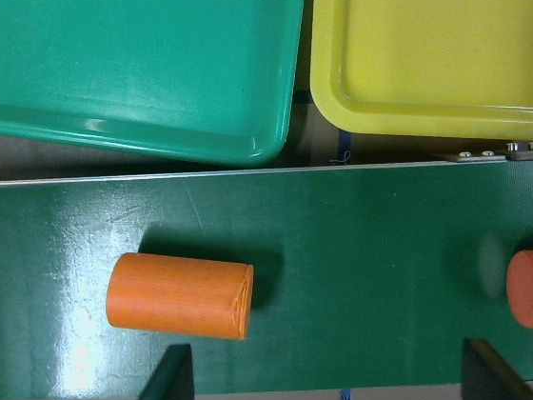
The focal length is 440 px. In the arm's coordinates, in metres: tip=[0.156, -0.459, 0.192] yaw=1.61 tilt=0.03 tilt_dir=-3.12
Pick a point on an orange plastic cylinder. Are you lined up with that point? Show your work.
Orange plastic cylinder: at (157, 291)
Going straight down, the gripper lands at: (310, 264)
Gap right in the image ≈ -0.089 m
Gap up in the image ≈ -0.007 m
Image right, in the arm's axes = (cos(yaw), sin(yaw)) = (cos(1.61), sin(1.61)) = (-0.039, 0.999)
Image up, in the arm's axes = (-sin(yaw), cos(yaw)) = (-0.999, -0.039)
Move = gap right × image right + gap up × image up = -0.089 × (-0.039, 0.999) + (-0.007) × (-0.999, -0.039) = (0.010, -0.089) m
Goal = tip + move = (0.156, -0.459) + (0.010, -0.089) = (0.166, -0.548) m
Length of the move = √(0.010² + (-0.089)²) = 0.090 m
Lined up (within 0.02 m)? 0.090 ≥ 0.02, so no
